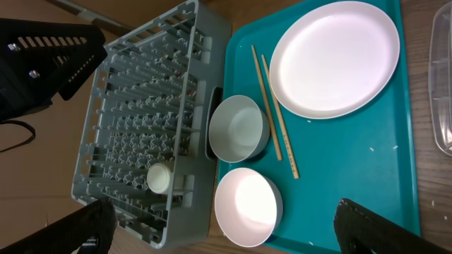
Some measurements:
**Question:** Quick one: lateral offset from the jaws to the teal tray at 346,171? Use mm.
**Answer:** right 171 mm

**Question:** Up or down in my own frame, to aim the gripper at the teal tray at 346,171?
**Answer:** down

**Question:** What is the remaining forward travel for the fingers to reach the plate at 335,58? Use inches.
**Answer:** 11.7 in

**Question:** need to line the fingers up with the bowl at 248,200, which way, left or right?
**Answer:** right

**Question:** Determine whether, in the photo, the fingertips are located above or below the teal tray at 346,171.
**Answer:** below

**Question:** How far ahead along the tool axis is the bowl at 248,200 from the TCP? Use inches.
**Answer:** 9.6 in

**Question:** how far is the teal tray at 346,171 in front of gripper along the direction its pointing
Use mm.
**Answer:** 194 mm

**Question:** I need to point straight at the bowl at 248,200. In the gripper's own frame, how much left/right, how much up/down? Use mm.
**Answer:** right 43 mm / down 219 mm

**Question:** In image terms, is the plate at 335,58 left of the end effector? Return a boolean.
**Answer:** false

